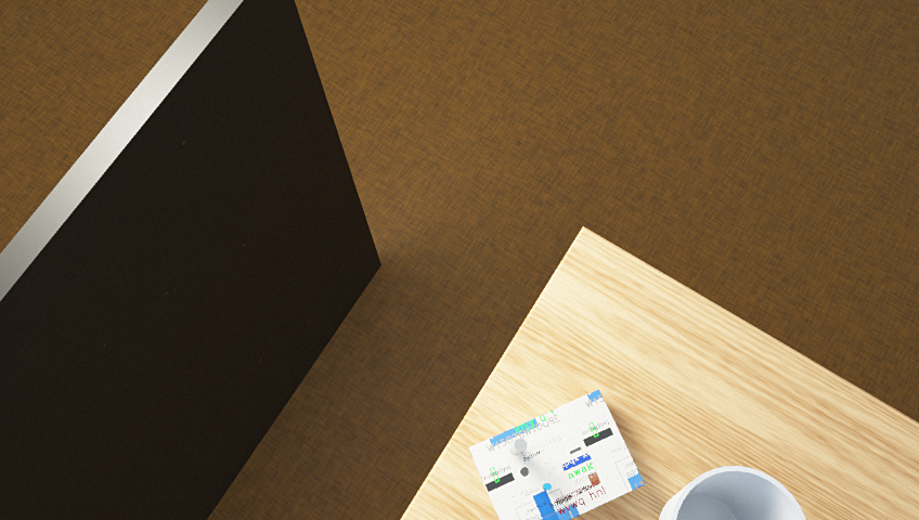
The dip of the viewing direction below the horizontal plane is 74°.
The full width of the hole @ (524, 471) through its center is 0.006 m.
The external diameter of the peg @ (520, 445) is 0.009 m.
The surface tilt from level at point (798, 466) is 0°.
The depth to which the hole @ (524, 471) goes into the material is 0.009 m.
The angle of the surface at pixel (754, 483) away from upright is 9°.
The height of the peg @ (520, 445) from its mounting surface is 0.052 m.
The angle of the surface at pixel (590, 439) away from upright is 90°.
